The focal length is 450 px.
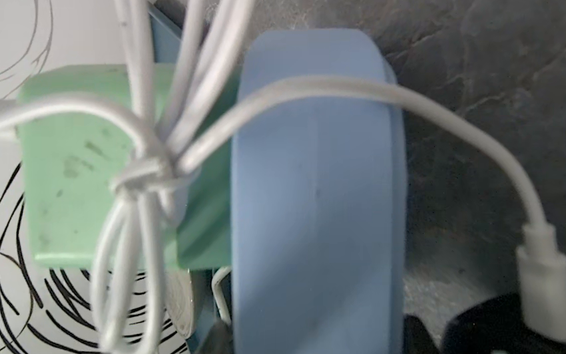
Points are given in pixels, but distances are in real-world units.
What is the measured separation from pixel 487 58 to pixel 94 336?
61.1 cm

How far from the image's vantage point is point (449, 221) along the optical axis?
0.435 ft

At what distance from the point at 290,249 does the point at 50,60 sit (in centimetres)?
55.5

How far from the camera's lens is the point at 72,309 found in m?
0.59

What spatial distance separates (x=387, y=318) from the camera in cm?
8.0

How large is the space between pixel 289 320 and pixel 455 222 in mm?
71

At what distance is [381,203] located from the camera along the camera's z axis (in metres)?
0.08

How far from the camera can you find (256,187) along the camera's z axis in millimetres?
76

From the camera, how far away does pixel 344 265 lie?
0.256 ft

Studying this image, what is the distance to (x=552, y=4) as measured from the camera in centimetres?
8.7

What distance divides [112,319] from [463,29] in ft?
0.34

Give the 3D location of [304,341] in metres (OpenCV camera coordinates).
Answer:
(0.004, 0.025, 0.081)

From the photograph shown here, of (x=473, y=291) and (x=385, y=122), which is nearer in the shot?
(x=385, y=122)

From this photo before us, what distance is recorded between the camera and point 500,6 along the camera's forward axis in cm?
9.8

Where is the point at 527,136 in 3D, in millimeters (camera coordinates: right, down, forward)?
(58, -9, 102)

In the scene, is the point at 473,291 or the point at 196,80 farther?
the point at 473,291

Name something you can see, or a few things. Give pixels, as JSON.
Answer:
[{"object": "pale green charger", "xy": [76, 174]}]
